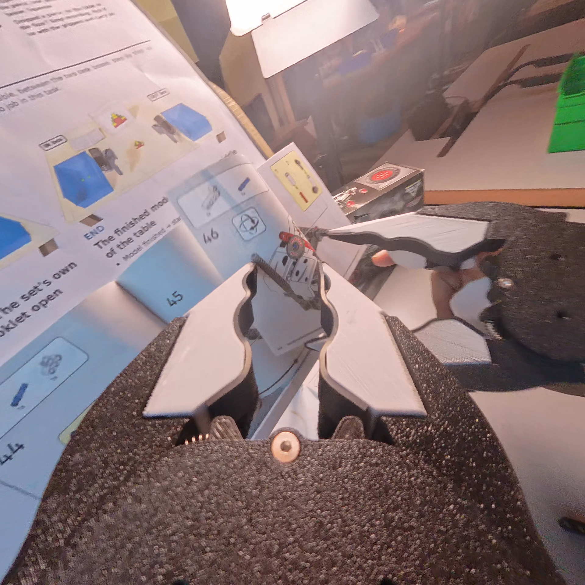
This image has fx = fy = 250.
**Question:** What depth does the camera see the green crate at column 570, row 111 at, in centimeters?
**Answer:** around 40.3 centimeters

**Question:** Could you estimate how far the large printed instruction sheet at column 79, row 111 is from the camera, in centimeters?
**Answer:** around 14.6 centimeters

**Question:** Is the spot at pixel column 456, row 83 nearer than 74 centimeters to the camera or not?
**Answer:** no

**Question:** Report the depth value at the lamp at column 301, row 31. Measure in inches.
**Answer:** around 13.7 inches

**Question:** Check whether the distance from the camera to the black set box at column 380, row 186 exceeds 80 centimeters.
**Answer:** no

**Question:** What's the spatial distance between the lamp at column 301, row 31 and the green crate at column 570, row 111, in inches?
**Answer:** around 17.8 inches

